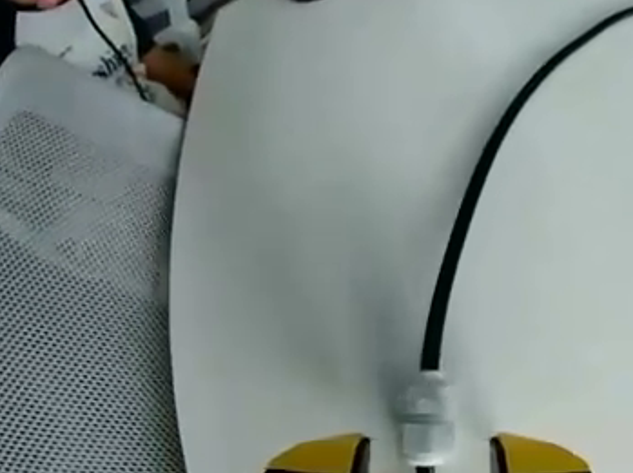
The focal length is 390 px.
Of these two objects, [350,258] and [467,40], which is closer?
[350,258]

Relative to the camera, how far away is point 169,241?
0.250m

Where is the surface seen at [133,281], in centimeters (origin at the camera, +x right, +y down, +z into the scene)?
(-12.0, 2.7, 22.7)

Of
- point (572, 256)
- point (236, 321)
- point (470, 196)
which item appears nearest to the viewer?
point (572, 256)

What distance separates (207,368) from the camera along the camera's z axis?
0.172 m

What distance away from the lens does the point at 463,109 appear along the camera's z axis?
0.592ft

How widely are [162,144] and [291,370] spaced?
8.15 inches

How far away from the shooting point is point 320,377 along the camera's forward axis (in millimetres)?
147

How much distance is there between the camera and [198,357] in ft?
0.581

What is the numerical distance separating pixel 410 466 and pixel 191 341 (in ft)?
0.394

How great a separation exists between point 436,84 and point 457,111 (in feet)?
0.089

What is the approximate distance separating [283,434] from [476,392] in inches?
3.08

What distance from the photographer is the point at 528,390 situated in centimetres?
11.1

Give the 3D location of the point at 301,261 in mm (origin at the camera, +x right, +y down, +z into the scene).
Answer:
(-7, 11, 176)

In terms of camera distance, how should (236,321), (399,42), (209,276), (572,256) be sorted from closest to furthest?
(572,256) < (236,321) < (209,276) < (399,42)

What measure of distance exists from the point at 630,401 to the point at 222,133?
0.884ft

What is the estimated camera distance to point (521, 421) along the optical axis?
0.351 ft

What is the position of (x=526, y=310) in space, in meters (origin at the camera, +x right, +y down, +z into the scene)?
(0.076, 0.028, 0.124)

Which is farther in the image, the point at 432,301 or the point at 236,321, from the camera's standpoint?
the point at 236,321

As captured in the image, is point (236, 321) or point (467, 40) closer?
point (236, 321)

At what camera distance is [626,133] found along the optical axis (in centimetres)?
13.6

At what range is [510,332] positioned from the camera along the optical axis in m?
0.123

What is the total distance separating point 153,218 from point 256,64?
141mm
